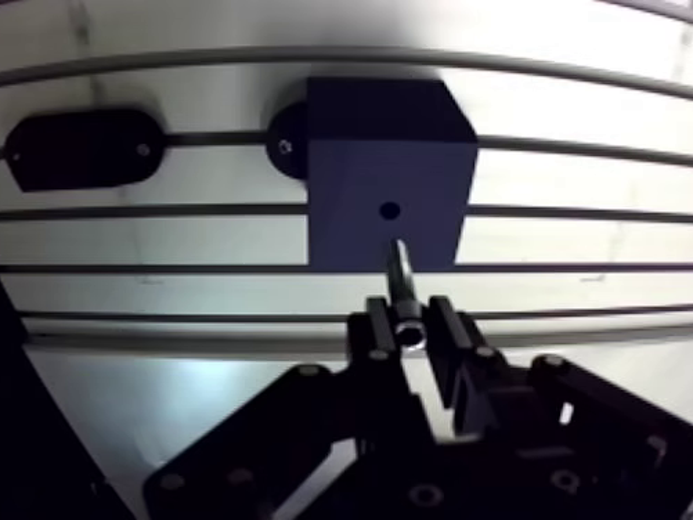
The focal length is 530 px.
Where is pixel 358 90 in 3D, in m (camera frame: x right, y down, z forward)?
(0.007, -0.085, 0.257)

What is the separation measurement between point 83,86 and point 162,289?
0.522ft

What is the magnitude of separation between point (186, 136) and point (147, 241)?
3.21 inches

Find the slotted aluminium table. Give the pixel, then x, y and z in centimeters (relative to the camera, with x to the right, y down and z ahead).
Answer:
(643,194), at (21.0, -4.6, 33.0)

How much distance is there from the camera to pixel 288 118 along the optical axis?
0.277 metres

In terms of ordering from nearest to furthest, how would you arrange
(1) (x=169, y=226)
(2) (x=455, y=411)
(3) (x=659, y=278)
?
(2) (x=455, y=411) < (1) (x=169, y=226) < (3) (x=659, y=278)

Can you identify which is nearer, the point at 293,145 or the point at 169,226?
the point at 293,145

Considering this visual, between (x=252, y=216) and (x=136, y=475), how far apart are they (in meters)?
0.387

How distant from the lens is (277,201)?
32.1 centimetres

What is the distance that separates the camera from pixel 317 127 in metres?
0.225

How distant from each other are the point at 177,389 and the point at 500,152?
31.5cm

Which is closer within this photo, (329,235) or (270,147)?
(329,235)

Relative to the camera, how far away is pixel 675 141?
0.990 ft

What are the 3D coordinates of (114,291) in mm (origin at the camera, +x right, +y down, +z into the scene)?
(-169, 23, 361)

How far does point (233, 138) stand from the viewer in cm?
29.6

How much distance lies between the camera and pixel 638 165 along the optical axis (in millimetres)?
314

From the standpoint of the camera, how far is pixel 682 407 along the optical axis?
0.514m

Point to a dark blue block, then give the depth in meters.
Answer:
[390,173], 0.230 meters

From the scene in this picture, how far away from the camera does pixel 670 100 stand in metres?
0.281
